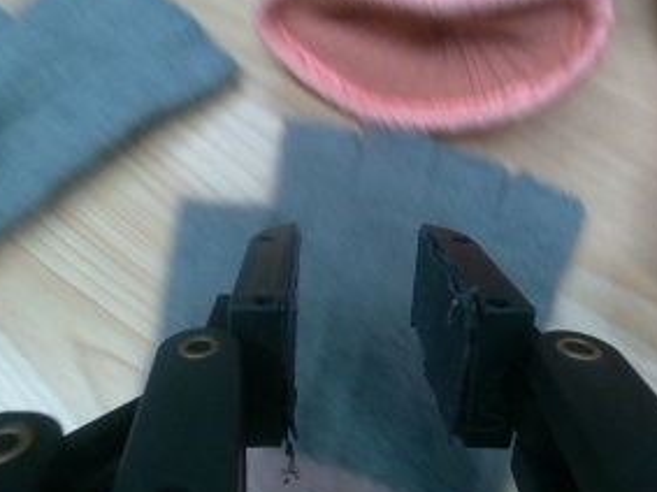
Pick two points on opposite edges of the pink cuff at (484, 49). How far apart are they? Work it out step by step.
Actual size ≈ 9.8 cm
Endpoints: (270, 49), (602, 49)
Size in pixels = 602 − 270 = 332 px
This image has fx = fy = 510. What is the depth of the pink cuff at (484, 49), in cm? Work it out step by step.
Depth = focal length × actual size ÷ size in pixels = 510 × 9.8 ÷ 332 = 15.1 cm
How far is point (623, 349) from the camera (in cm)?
14.0
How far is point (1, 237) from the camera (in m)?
0.16
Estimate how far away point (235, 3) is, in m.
0.20
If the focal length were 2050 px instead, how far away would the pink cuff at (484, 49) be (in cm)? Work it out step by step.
Depth = focal length × actual size ÷ size in pixels = 2050 × 9.8 ÷ 332 = 60.5 cm
